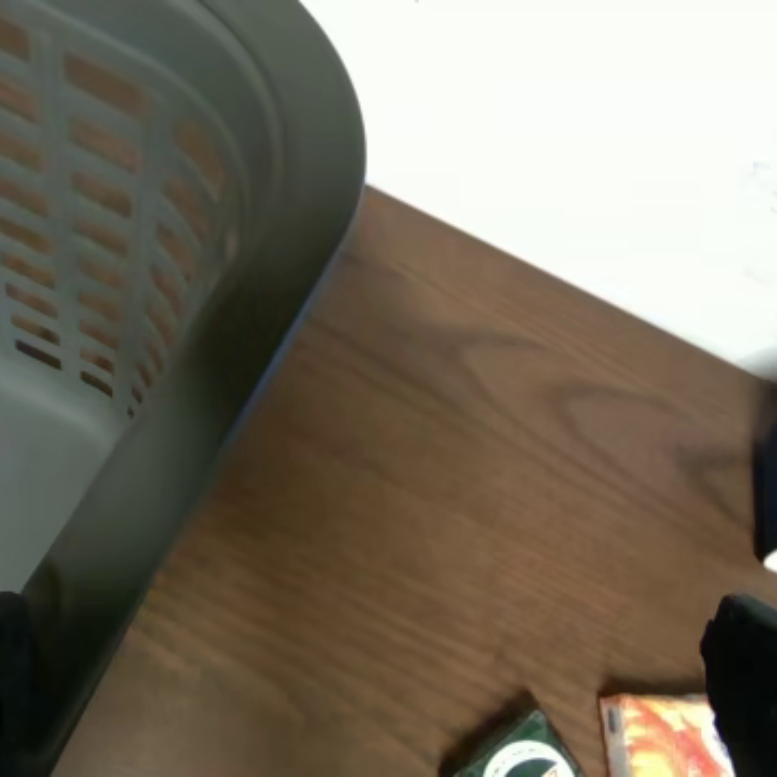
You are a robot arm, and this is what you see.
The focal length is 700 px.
The lateral and vertical move bringing the gripper in line with the grey basket at (14, 195) is 13.0 cm left and 2.3 cm up.
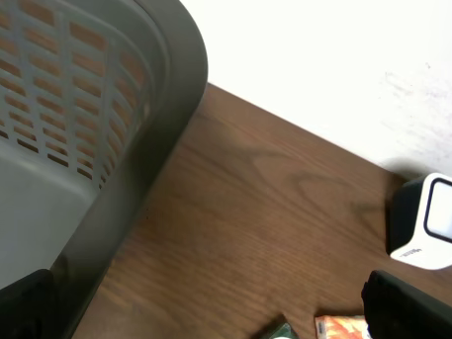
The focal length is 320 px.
The lateral and vertical move bringing the gripper in line with the grey basket at (38, 82) is 13.6 cm left and 2.7 cm up.
